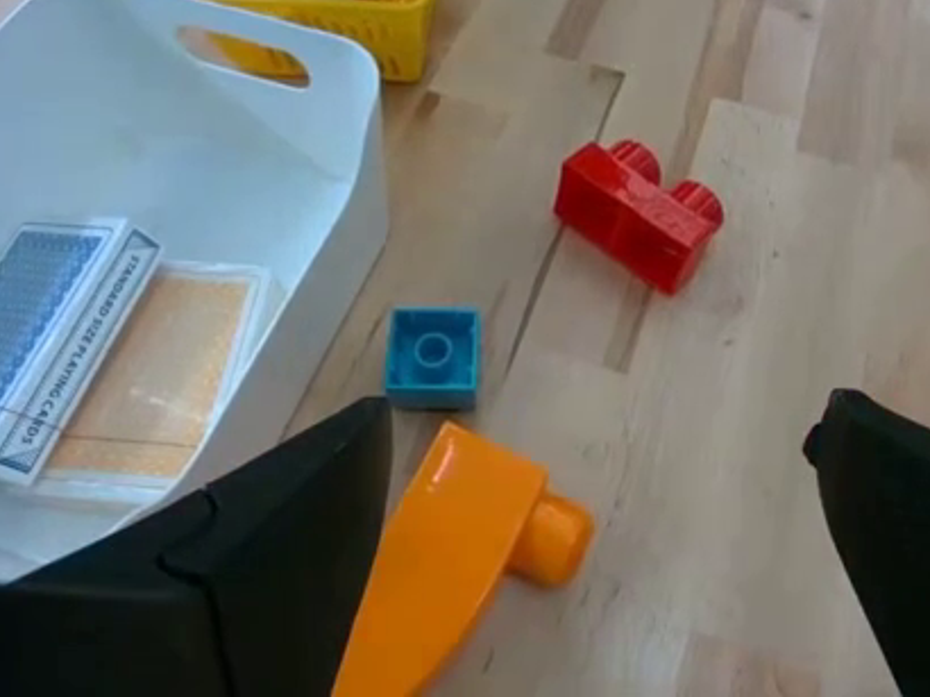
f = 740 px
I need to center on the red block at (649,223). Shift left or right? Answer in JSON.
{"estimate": "right"}
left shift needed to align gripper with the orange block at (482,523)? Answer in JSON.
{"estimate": true}
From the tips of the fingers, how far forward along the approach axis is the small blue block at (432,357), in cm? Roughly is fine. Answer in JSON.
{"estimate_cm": 15}
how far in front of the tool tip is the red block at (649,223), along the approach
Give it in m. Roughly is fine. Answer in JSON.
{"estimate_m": 0.18}
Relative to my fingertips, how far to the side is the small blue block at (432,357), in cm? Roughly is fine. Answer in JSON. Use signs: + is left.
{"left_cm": 5}
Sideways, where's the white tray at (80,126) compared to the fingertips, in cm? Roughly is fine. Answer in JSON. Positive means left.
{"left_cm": 20}
